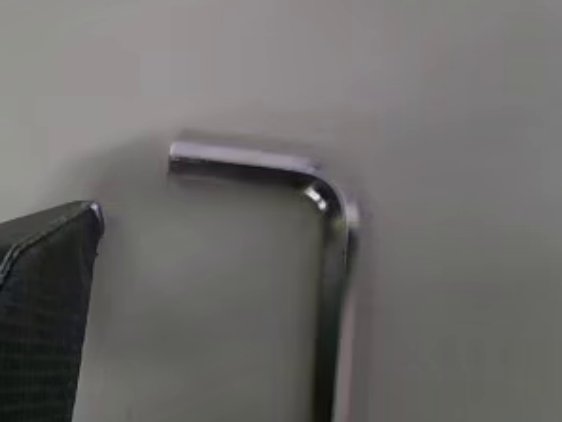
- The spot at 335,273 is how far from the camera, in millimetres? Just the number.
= 111
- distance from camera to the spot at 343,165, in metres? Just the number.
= 0.113
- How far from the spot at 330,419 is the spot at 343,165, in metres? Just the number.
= 0.037
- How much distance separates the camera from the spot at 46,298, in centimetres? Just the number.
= 8.0
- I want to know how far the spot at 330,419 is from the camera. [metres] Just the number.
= 0.108
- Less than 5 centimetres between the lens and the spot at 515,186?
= no
